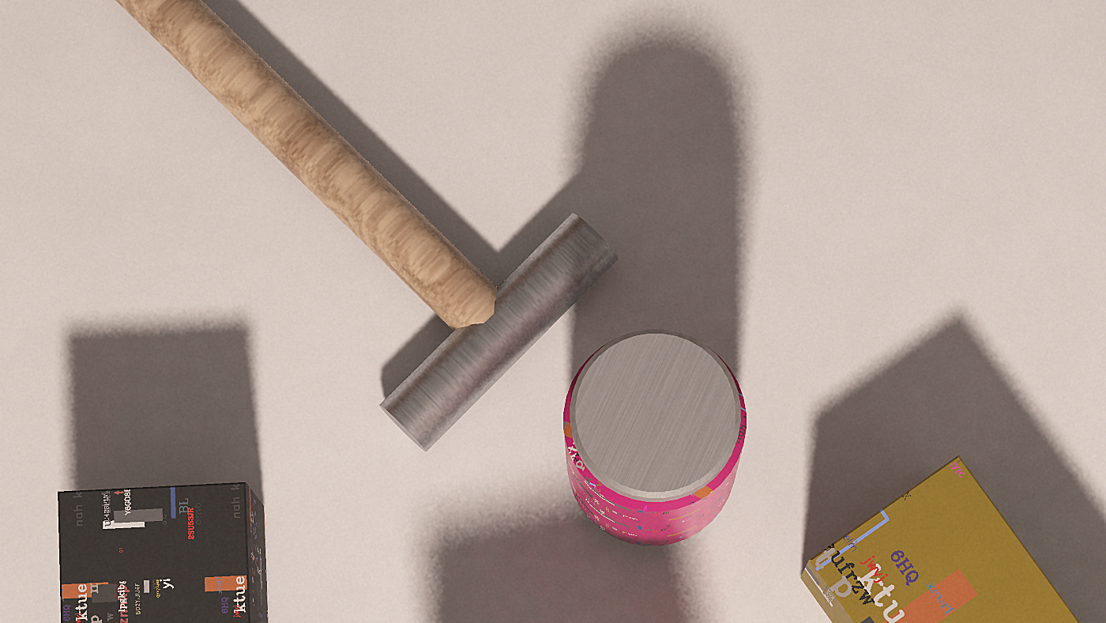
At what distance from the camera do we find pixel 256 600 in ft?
4.667

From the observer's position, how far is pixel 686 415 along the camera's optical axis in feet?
4.395

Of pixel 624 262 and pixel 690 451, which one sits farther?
pixel 624 262

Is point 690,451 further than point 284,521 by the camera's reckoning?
No

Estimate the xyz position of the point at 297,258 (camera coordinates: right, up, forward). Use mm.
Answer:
(-104, 21, 1496)

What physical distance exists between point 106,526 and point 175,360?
0.111 metres

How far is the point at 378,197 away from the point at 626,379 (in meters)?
0.179

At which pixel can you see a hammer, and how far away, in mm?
(389, 226), 1472 mm

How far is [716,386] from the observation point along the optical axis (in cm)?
134.1

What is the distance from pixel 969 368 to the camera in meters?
1.484

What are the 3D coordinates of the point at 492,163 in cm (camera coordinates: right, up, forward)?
(-2.5, 6.1, 150.2)

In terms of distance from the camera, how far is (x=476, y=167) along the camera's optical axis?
150.1cm

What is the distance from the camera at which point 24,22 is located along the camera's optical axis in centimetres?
151.5

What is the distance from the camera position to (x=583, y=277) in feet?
4.824

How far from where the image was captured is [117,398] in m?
1.487

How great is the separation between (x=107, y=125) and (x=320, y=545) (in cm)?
19.6

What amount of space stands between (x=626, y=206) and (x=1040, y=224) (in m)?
0.169

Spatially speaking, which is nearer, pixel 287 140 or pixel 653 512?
pixel 653 512
